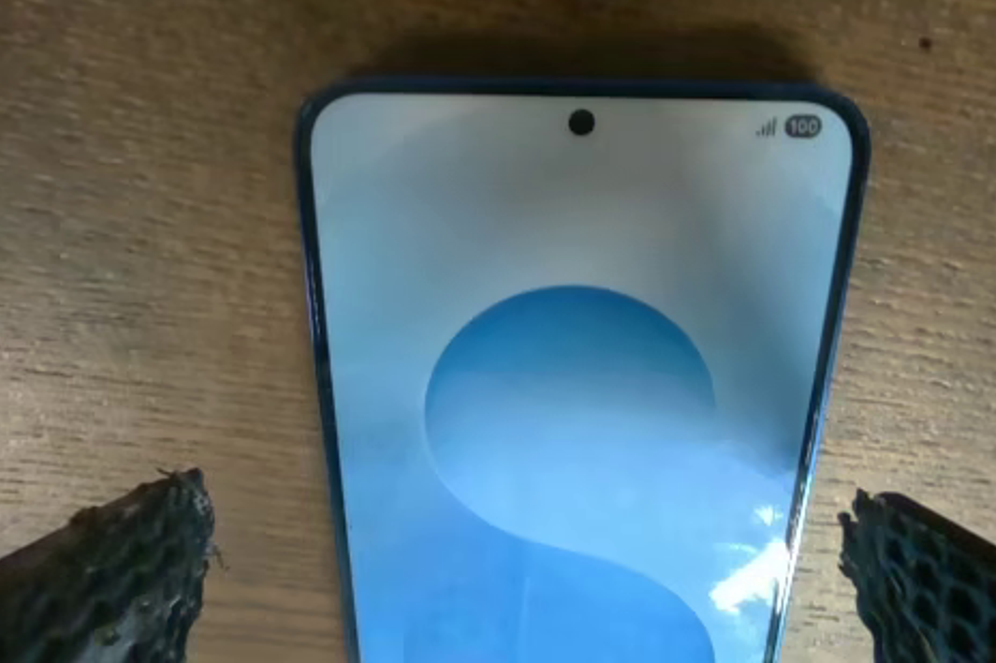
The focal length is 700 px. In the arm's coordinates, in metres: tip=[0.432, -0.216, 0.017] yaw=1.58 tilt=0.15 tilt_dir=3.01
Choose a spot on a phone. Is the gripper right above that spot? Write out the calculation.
Phone: at (580, 234)
Going straight down, the gripper lands at: (534, 466)
Error right in the image ≈ 0.006 m
Error up in the image ≈ 0.037 m
Image right, in the arm's axes = (cos(yaw), sin(yaw)) = (cos(1.58), sin(1.58)) = (-0.009, 1.000)
Image up, in the arm's axes = (-sin(yaw), cos(yaw)) = (-1.000, -0.009)
Move = error right × image right + error up × image up = 0.006 × (-0.009, 1.000) + 0.037 × (-1.000, -0.009) = (-0.037, 0.006) m
Target = tip + move = (0.432, -0.216) + (-0.037, 0.006) = (0.395, -0.210) m
Length of the move = √((-0.037)² + 0.006²) = 0.037 m
Lined up (within 0.02 m)? 0.037 ≥ 0.02, so no
